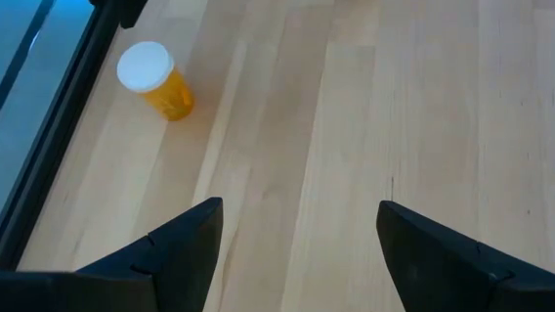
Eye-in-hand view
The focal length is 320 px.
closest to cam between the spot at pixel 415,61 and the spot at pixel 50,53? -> spot at pixel 415,61
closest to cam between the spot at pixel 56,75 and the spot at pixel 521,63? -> spot at pixel 521,63
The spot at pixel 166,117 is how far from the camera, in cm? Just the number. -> 30.6
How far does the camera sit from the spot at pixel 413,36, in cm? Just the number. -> 31.0
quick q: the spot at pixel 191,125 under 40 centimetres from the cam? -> yes
